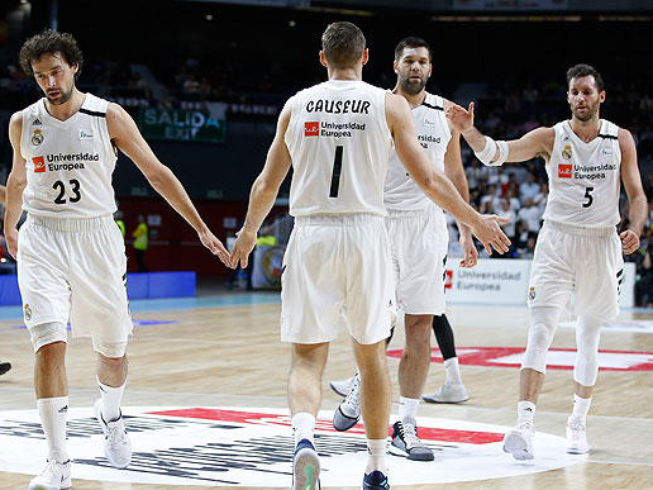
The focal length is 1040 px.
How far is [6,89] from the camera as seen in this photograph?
87.2 ft

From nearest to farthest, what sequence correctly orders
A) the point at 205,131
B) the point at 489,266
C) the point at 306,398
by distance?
the point at 306,398 < the point at 489,266 < the point at 205,131

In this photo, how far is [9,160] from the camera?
26.3 m

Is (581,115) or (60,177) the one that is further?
(581,115)

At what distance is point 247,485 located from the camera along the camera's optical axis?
4984mm

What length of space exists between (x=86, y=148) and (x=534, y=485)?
9.23 ft

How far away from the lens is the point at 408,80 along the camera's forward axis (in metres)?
6.39

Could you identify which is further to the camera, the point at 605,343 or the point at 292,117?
the point at 605,343

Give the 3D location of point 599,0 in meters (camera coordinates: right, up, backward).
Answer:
(8.13, 7.28, -31.17)

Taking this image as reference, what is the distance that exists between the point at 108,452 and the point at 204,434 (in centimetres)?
101

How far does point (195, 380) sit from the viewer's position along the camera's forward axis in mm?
9165

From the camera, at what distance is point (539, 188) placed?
26.2 m

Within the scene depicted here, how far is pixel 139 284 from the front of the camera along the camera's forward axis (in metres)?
21.0

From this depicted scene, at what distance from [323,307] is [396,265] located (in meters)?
1.84

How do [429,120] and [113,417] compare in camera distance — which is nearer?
[113,417]

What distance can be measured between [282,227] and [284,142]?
20872mm

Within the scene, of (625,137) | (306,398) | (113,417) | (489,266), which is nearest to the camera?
(306,398)

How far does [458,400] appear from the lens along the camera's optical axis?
816 cm

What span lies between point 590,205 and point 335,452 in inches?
84.3

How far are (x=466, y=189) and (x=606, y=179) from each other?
847mm

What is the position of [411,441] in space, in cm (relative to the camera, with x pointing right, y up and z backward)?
(49, -112, -595)

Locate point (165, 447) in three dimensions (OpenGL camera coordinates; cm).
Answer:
(-93, -116, -596)

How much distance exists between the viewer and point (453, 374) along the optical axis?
27.0 feet
